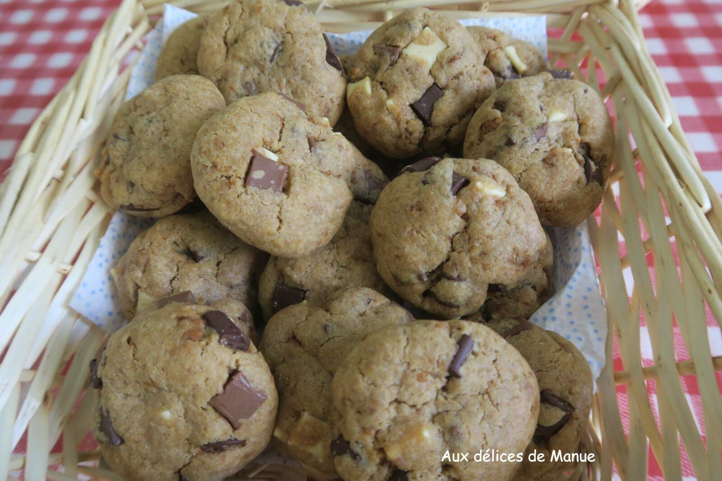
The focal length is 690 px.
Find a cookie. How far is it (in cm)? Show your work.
Pixel: (280, 175)
Edges: (197, 140), (370, 201)
Span in the image = √((370 - 197)² + (201 - 140)²) = 183 px
Actual span ≈ 6.9 cm
Distance from the camera = focal length × actual span / span in the image = 690 × 6.9 / 183 = 26.0 cm
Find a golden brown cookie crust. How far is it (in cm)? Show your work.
Pixel: (547, 144)
Edges: (500, 89), (599, 201)
Span in the image = √((599 - 500)² + (201 - 89)²) = 149 px
Actual span ≈ 6.2 cm
Distance from the camera = focal length × actual span / span in the image = 690 × 6.2 / 149 = 28.7 cm
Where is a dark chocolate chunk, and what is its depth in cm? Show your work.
Pixel: (237, 400)
Edges: (223, 416), (251, 385)
Span in the image = √((251 - 223)² + (416 - 385)²) = 42 px
Actual span ≈ 1.4 cm
Distance from the camera = focal length × actual span / span in the image = 690 × 1.4 / 42 = 23.0 cm
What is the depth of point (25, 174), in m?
0.26
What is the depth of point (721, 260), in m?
0.23
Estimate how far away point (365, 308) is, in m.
0.26
